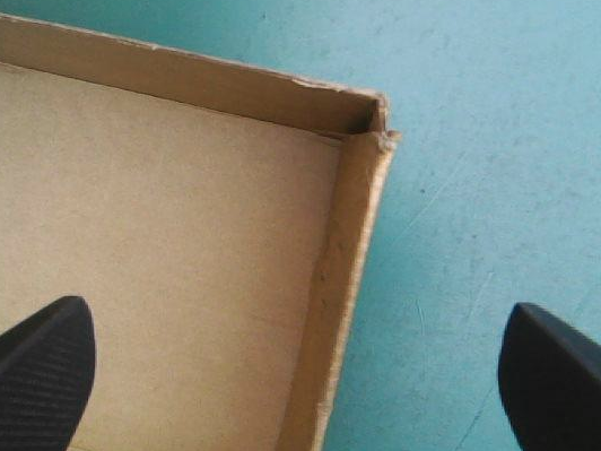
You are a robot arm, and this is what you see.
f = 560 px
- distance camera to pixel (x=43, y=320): 104 millimeters
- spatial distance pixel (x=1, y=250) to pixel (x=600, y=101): 285 millimeters
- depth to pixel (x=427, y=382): 265 millimeters
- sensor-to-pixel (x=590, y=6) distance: 247 millimeters
